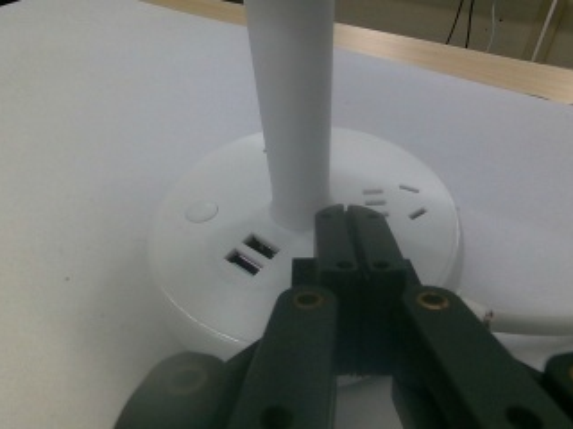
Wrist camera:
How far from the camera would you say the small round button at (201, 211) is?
14.8 centimeters
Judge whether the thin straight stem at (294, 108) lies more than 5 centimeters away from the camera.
yes
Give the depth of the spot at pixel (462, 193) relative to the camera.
18.6 centimeters
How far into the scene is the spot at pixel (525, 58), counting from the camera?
116.1 centimeters
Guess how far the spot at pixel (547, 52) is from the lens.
112.3 centimeters
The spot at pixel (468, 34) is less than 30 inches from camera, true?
no
